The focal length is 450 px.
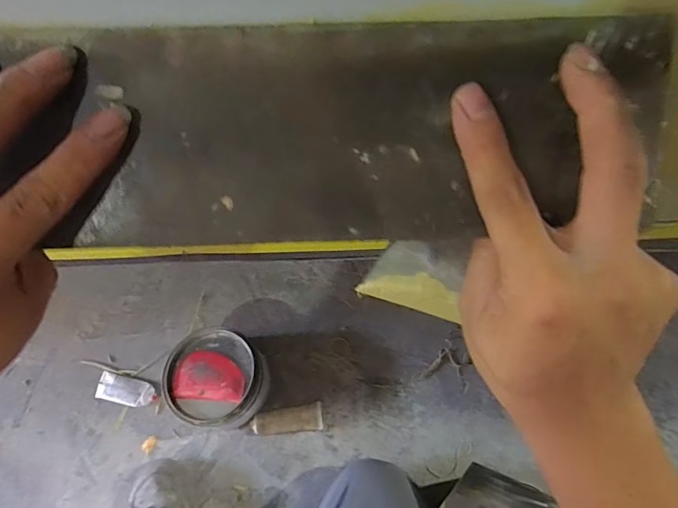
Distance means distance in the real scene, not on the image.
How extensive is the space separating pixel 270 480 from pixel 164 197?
2.196ft

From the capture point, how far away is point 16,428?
79.6 centimetres

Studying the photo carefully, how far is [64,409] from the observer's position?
2.624ft

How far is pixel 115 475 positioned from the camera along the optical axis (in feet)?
2.444

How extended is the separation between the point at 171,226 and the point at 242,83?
0.067 meters

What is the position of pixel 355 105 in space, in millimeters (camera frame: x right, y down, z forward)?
(7, -62, 188)

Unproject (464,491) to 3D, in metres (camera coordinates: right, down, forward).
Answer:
(0.160, 0.303, 0.577)

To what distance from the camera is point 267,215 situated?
197 millimetres

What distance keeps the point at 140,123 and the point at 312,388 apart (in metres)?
0.672

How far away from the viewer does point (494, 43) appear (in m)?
0.184

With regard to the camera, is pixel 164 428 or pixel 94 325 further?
pixel 94 325

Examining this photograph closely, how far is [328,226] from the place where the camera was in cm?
19.9

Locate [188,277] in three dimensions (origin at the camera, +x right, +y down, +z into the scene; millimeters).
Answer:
(-293, 47, 879)

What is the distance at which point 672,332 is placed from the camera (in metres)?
0.904

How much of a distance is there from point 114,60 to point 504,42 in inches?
6.25

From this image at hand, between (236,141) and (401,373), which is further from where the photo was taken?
(401,373)

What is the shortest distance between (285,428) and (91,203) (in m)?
0.646

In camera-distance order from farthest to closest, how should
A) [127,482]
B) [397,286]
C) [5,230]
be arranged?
[127,482] → [397,286] → [5,230]

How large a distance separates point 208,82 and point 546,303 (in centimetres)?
16.1

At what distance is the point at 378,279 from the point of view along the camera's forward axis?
27.0 cm

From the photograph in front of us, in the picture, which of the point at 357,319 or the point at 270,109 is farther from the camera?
the point at 357,319

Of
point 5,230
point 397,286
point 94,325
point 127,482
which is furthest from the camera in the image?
point 94,325

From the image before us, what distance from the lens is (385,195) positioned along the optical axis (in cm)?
19.5
